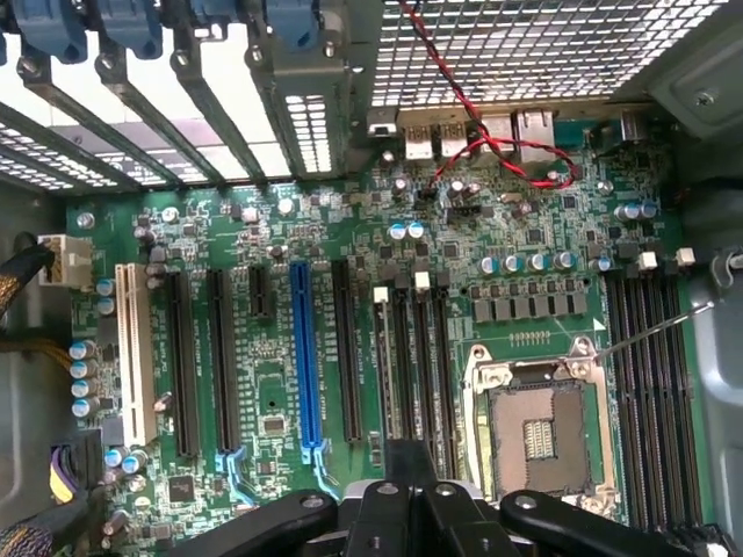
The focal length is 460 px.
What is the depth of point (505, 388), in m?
0.23
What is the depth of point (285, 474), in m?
0.23
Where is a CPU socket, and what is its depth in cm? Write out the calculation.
Pixel: (536, 435)
Edge pixels: (465, 436), (610, 425)
Apparent span = √((610 − 465)² + (436 − 425)²) = 145 px
True span ≈ 7.8 cm
Depth = focal length × true span ÷ apparent span = 460 × 7.8 ÷ 145 = 24.7 cm
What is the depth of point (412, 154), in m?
0.23
